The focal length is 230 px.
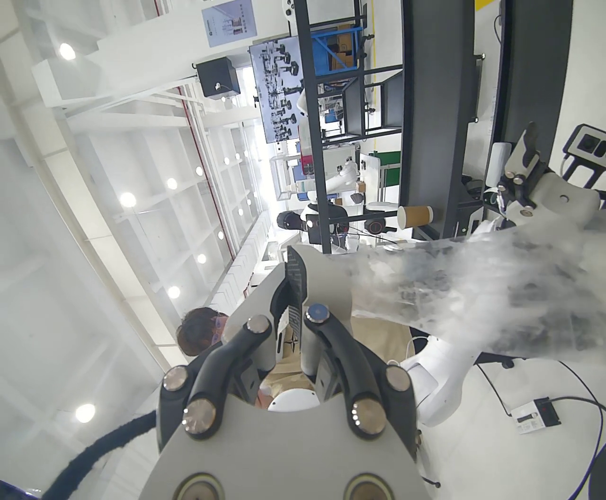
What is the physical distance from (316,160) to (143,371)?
158.89 inches

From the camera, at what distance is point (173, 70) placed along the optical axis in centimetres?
265.1

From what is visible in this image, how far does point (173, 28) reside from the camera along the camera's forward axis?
2.446 m

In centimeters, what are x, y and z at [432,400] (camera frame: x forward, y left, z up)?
(39.2, -23.3, -26.1)

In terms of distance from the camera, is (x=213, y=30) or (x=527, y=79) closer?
(x=527, y=79)

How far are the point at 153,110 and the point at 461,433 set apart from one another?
5.027m

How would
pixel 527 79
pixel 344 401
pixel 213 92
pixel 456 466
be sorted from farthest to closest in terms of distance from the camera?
pixel 213 92 > pixel 456 466 > pixel 527 79 > pixel 344 401

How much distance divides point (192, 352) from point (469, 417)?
63.57 inches

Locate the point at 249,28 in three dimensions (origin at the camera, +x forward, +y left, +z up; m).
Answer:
(2.530, 0.606, 2.676)

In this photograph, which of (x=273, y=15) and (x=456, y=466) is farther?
(x=273, y=15)

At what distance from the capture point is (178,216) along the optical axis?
3724mm

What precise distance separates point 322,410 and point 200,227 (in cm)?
459.8

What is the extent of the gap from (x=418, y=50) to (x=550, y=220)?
0.701 m

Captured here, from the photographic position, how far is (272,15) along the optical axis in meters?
2.515

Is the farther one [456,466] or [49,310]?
[49,310]

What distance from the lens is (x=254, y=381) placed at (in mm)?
81

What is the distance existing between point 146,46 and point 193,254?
9.640 feet

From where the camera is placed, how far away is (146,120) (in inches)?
125.48

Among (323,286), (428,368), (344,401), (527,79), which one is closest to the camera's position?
(344,401)

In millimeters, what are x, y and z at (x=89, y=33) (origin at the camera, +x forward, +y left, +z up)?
(2244, 2421, 2516)

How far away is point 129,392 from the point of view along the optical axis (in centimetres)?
301.8

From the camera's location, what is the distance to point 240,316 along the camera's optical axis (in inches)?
3.55

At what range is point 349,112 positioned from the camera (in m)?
1.711
